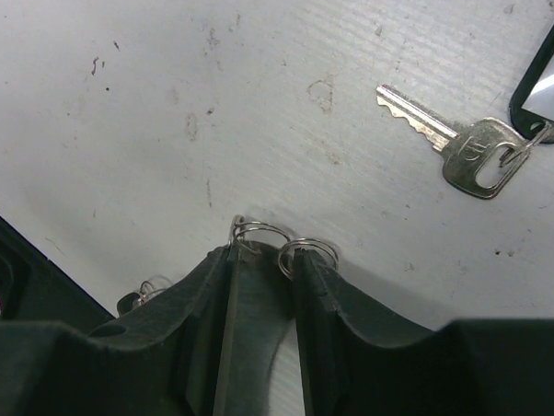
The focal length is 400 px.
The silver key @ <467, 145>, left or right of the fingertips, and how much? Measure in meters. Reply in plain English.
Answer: Seen from the wrist camera, the silver key @ <467, 145> is offset from the fingertips by 0.066 meters right.
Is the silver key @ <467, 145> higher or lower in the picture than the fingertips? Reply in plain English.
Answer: The silver key @ <467, 145> is higher in the picture.
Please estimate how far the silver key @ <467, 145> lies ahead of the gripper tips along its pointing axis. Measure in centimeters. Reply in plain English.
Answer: The gripper's remaining advance to be level with the silver key @ <467, 145> is 1.6 centimeters.
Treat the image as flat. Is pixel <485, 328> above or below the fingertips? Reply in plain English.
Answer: In the image, pixel <485, 328> is below the fingertips.
